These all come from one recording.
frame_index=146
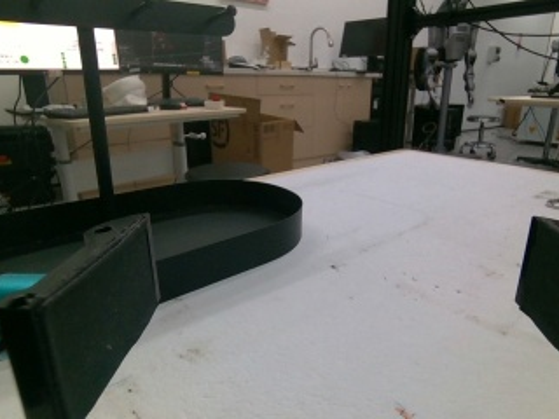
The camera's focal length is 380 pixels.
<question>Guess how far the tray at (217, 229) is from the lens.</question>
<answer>36.1 centimeters</answer>
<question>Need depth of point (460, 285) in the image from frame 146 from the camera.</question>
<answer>26.0 centimeters</answer>
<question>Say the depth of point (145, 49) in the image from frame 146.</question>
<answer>176.6 centimeters</answer>
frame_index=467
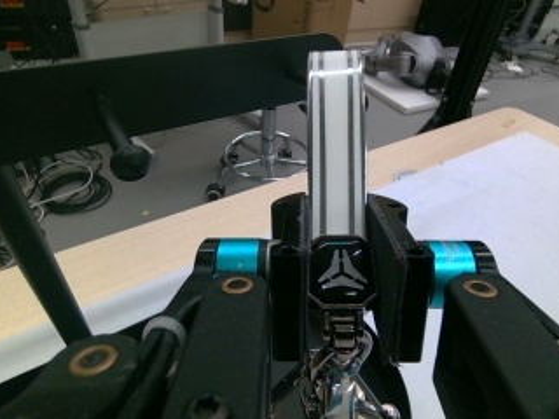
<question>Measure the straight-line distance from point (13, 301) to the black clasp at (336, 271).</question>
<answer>29.9 centimeters</answer>
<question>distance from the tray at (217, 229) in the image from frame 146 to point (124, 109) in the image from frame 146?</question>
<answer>134.1 centimeters</answer>
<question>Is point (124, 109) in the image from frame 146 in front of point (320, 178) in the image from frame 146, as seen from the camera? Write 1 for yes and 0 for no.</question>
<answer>0</answer>
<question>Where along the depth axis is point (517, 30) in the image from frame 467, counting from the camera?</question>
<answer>301.3 centimeters</answer>
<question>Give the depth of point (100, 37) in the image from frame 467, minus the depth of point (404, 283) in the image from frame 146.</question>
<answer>119.6 centimeters</answer>
